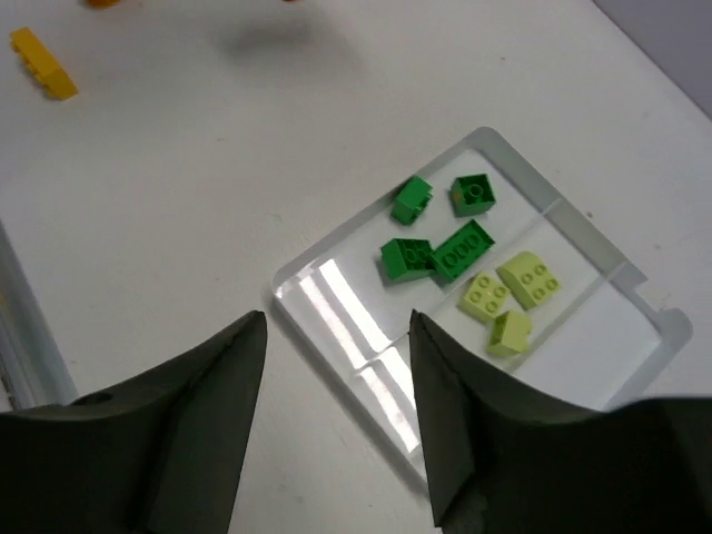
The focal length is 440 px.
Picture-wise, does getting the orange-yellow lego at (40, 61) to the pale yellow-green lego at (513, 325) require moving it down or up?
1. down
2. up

1

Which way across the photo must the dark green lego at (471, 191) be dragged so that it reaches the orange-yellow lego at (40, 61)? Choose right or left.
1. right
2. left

2

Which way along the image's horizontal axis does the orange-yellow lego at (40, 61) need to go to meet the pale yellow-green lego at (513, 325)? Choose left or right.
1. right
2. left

1

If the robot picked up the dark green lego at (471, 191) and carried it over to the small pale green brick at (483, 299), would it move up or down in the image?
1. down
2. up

1

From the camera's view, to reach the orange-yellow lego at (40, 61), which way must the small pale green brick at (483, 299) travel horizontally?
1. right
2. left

2

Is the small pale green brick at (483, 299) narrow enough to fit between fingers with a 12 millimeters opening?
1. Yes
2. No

2

